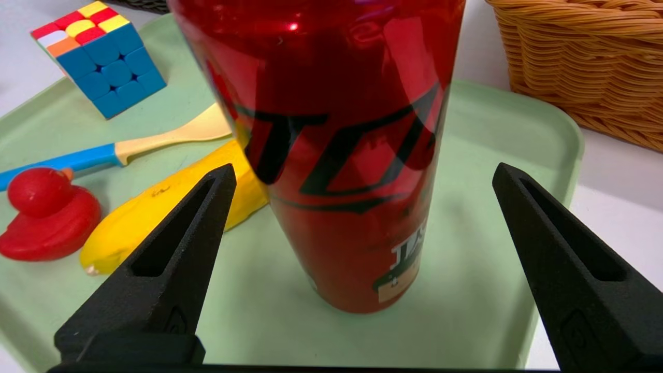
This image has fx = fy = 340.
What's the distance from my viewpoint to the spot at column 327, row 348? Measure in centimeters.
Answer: 15.3 cm
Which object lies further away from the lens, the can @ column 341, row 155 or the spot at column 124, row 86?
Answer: the spot at column 124, row 86
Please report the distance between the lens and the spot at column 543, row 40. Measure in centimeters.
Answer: 16.8 cm
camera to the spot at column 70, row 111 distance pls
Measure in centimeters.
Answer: 27.6 cm
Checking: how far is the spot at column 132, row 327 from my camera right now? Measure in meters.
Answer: 0.062 m
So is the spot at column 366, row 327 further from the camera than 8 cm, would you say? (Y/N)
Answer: Y
